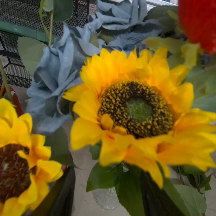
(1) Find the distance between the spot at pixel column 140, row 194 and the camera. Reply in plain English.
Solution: Around 10.7 cm.
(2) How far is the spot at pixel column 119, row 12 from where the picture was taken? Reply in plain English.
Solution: It's 11.7 cm away.
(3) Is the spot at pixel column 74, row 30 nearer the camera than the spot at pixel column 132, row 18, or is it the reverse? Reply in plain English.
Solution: The spot at pixel column 74, row 30.
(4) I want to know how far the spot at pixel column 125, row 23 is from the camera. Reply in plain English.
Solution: Somewhere near 11.5 cm.
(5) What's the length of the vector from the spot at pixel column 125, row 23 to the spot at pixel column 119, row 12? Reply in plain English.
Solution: I get 1.3 cm.
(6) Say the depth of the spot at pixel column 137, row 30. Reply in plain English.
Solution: The depth is 11.5 cm.
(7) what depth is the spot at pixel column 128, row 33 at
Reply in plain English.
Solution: 11.5 cm or so.
